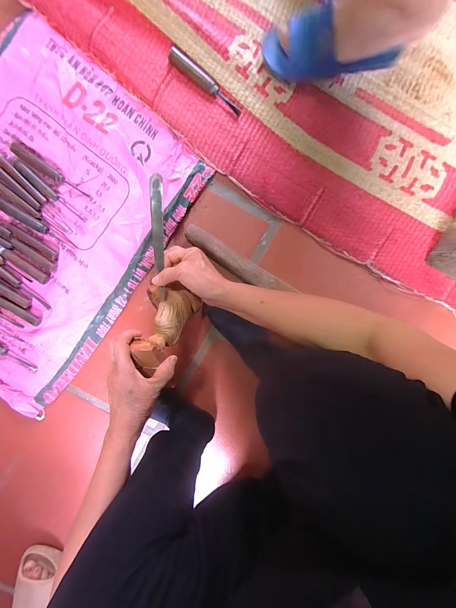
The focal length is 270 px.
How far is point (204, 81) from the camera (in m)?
0.488
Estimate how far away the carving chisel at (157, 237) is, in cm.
43.6
